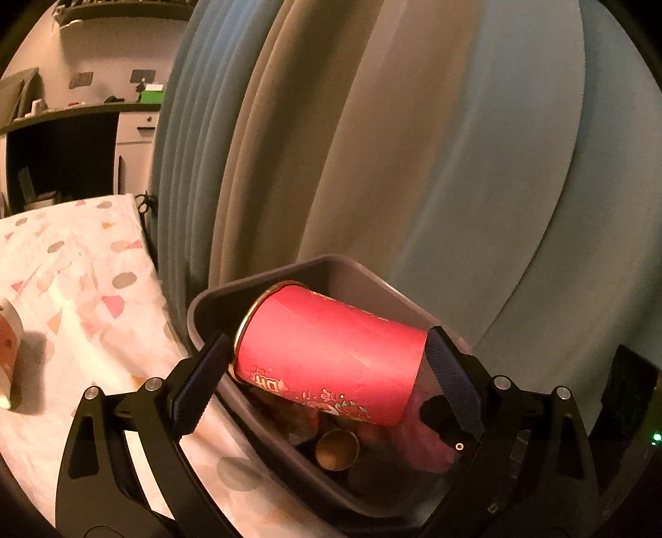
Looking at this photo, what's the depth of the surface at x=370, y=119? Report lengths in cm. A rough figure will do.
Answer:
Around 24 cm.
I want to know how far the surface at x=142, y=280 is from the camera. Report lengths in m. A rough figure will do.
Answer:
Around 0.23 m.
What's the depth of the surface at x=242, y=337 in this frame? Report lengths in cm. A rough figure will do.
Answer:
Around 11 cm.
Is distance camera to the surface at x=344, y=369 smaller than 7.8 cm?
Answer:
No.
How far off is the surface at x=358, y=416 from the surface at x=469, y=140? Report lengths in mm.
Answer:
Around 267 mm.
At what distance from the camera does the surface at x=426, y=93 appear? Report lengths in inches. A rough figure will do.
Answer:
Around 9 in.
